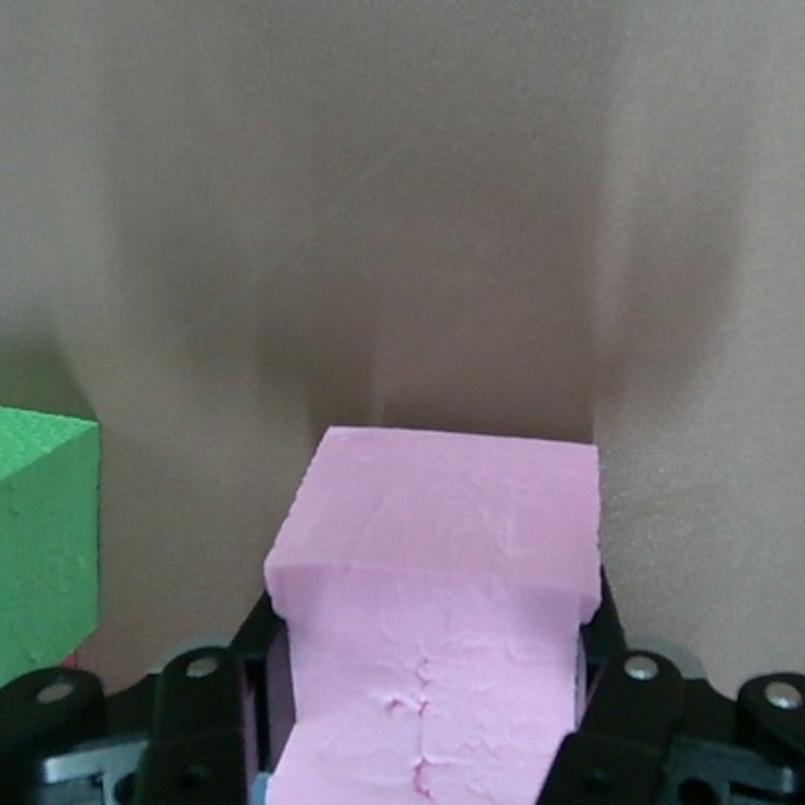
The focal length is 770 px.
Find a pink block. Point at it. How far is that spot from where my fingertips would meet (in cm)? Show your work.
Where the fingertips would meet: at (441, 628), depth ≈ 16.4 cm
Pink block: at (433, 566), depth ≈ 13.5 cm
Forward = object depth − fingertip depth = 13.5 − 16.4 = -2.9 cm
Right of the fingertips ≈ 0.0 cm
Down from the fingertips ≈ -2.2 cm
Straight-line distance = √(forward² + right² + down²) = √((-2.9)² + 0.0² + (-2.2)²) = 3.6 cm
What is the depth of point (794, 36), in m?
0.161
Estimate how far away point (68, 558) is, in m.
0.193
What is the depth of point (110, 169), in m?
0.182
